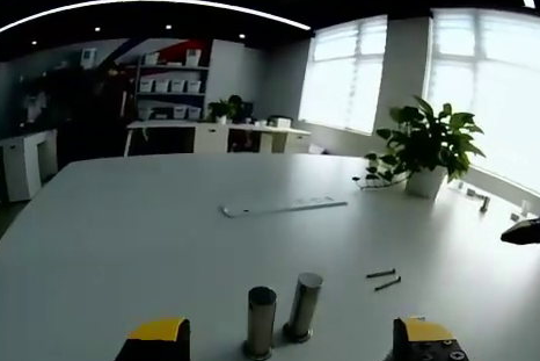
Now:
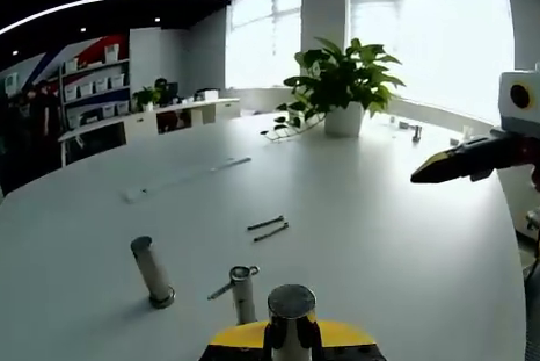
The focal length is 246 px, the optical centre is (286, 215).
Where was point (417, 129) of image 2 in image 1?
[485, 199]
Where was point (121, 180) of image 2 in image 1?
[214, 190]
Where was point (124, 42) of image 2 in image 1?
[206, 50]
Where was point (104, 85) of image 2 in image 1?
[180, 86]
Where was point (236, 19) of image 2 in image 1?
[319, 53]
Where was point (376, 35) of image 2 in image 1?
[452, 95]
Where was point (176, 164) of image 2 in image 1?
[272, 189]
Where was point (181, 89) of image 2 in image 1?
[255, 111]
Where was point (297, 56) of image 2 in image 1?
[392, 110]
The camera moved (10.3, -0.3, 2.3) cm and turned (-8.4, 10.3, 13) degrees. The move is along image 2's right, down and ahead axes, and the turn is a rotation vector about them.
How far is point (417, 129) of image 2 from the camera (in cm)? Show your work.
In image 1: (485, 199)
Lens distortion: too large to triangulate
Depth ≈ 87.0 cm
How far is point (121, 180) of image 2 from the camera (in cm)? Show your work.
In image 1: (214, 190)
Lens distortion: too large to triangulate
Depth ≈ 45.7 cm
